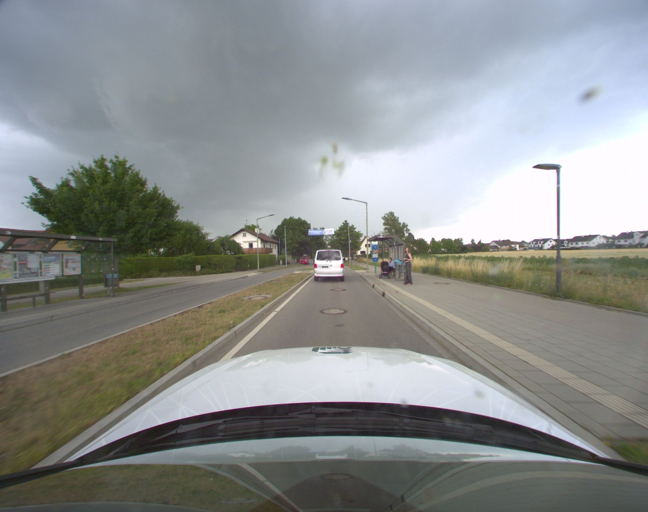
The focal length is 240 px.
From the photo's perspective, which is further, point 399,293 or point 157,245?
point 157,245

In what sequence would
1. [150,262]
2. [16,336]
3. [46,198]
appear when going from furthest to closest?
[150,262]
[46,198]
[16,336]

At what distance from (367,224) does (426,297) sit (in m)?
13.5

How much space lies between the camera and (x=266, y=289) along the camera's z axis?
1143 centimetres

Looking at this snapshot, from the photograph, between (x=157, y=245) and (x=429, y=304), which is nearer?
(x=429, y=304)

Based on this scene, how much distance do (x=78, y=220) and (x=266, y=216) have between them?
58.5 feet

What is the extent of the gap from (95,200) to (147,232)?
2.40 metres

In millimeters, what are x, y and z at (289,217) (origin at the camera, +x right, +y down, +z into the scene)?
(-11052, -10396, 69236)

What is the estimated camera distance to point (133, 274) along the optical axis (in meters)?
25.6

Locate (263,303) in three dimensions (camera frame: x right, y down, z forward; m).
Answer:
(-1.98, 1.47, 7.41)

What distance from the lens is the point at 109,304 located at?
8.78 meters

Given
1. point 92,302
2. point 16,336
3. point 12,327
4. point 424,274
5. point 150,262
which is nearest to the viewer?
point 16,336

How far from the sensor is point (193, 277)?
2143 centimetres

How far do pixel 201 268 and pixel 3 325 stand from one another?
22088 mm

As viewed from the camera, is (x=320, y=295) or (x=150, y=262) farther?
(x=150, y=262)

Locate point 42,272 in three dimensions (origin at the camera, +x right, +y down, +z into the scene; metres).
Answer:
(-10.84, 0.66, 9.17)

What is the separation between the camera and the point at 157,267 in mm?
26078

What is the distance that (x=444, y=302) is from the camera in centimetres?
700

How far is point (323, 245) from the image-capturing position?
71544 millimetres

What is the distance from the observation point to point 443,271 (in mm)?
16475

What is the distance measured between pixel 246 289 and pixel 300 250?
38.8 m

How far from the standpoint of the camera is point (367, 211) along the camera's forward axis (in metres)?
20.8

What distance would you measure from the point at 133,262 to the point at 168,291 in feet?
62.0
